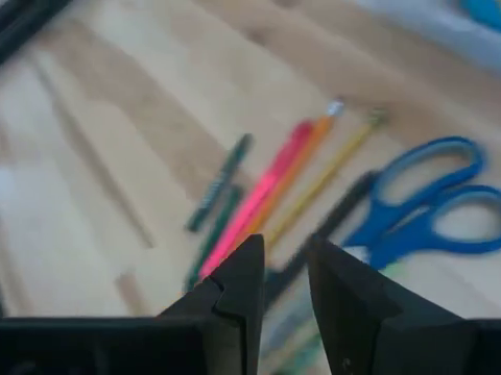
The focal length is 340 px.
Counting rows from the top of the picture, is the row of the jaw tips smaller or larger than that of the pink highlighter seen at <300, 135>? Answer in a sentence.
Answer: The row number is larger for the jaw tips.
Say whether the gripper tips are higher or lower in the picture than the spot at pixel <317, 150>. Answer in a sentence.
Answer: In the picture, the gripper tips appear lower than the spot at pixel <317, 150>.
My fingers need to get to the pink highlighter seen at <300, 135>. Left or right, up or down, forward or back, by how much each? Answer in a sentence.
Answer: Reaching the pink highlighter seen at <300, 135> means the fingers travel 0.9 inches right, 0.2 inches up and 6.0 inches forward.
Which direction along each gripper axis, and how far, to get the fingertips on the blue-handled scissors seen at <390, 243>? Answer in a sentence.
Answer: It's 2.8 inches right, 1.8 inches down and 3.2 inches forward in the gripper's frame.
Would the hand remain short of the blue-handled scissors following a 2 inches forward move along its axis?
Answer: yes
